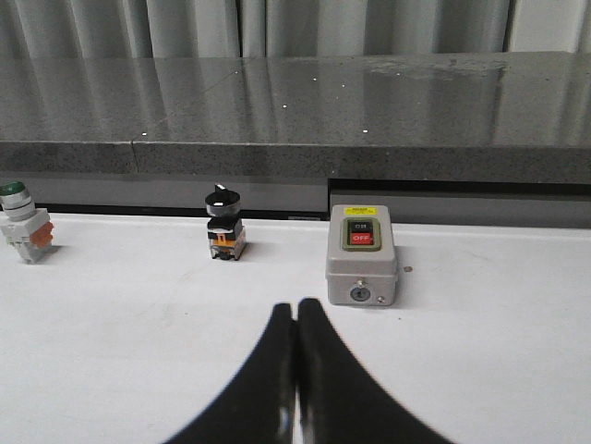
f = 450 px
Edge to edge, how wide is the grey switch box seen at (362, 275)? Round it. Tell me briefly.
Somewhere near 6 centimeters.
